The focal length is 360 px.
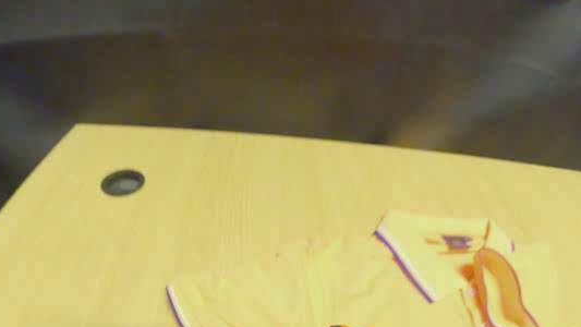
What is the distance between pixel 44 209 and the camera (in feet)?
1.106

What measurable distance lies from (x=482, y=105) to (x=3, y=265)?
0.725 meters

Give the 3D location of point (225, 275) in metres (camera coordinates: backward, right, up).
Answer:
(-0.309, -0.060, -0.120)

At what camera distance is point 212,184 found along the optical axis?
431mm

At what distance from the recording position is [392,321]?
280 mm

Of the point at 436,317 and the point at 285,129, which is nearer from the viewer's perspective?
the point at 436,317

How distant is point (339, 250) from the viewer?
1.166 ft

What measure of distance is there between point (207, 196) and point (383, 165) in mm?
274

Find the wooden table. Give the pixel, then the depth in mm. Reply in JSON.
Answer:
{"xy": [68, 262], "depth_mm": 283}

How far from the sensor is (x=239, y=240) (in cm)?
35.2

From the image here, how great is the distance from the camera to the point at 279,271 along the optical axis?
0.323 meters

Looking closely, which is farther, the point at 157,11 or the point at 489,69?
the point at 489,69

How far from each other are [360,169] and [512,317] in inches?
12.47

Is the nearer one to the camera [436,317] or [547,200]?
[436,317]

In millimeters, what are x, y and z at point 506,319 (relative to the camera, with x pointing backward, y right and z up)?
(-267, 222, -170)

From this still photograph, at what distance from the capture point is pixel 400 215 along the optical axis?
40.5 centimetres

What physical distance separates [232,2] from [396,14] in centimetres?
23.2

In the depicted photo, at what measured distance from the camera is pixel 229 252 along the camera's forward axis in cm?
33.6

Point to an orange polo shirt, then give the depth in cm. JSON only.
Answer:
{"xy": [318, 295], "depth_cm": 30.2}
